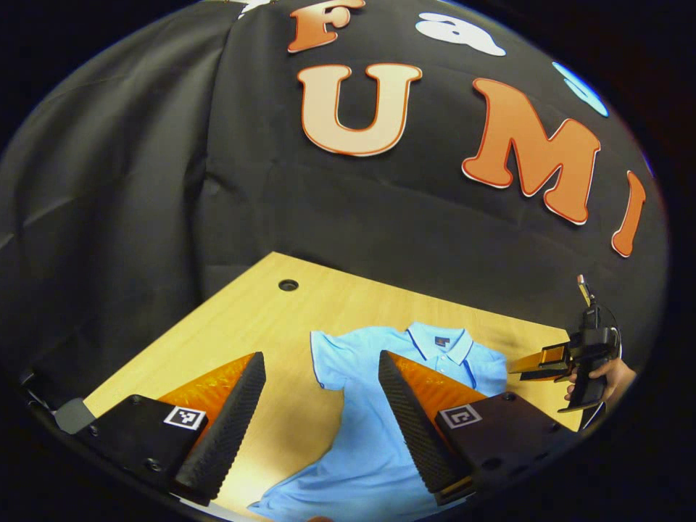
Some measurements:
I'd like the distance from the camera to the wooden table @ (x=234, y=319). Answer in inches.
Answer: about 19.4 in
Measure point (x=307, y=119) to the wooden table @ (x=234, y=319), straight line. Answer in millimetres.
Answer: about 617 mm
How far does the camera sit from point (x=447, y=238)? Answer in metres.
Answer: about 0.569 m
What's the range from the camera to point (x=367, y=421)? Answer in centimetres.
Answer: about 30.3 cm
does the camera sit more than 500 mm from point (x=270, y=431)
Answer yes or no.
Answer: no
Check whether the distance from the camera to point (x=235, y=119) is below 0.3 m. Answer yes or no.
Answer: no
